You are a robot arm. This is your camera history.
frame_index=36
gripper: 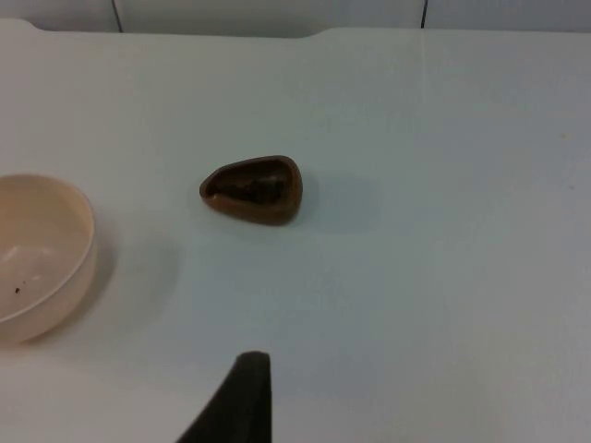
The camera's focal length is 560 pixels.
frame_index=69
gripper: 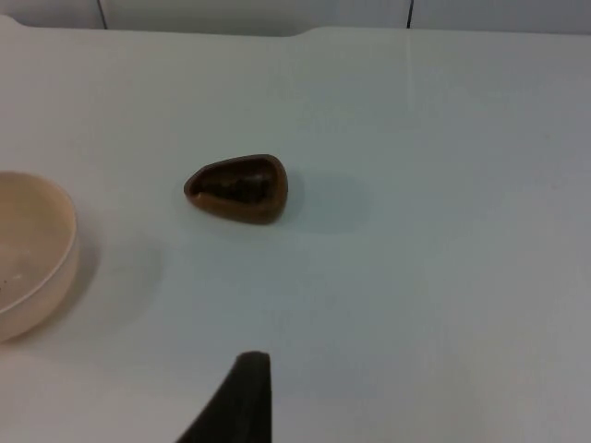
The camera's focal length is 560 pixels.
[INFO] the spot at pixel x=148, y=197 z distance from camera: 53.0 cm
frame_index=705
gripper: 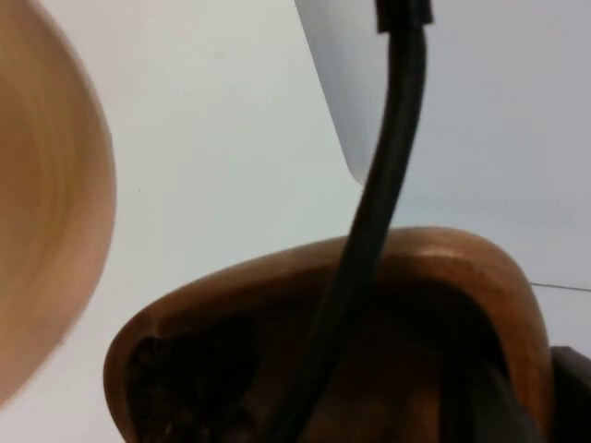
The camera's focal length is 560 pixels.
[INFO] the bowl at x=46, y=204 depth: 31.7 cm
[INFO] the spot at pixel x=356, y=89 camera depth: 52.6 cm
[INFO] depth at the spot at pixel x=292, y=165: 49.6 cm
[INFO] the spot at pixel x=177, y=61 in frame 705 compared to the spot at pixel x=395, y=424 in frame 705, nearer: the spot at pixel x=395, y=424 in frame 705
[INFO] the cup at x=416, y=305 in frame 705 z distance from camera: 11.4 cm
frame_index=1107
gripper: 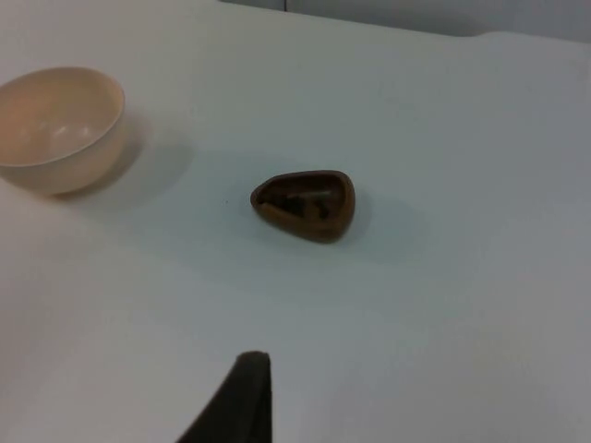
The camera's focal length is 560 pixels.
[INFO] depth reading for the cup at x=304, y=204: 51.0 cm
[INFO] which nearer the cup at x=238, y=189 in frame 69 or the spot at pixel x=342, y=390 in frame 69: the spot at pixel x=342, y=390 in frame 69
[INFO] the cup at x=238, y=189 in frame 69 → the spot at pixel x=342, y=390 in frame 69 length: 21.2 cm
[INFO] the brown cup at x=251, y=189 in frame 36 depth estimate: 52.3 cm
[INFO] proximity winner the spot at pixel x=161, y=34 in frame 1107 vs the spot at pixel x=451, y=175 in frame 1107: the spot at pixel x=451, y=175 in frame 1107
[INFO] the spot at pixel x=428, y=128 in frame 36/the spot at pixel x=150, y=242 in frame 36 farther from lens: the spot at pixel x=428, y=128 in frame 36
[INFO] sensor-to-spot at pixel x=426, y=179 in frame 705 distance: 54.7 cm
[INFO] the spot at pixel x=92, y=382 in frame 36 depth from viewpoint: 41.5 cm
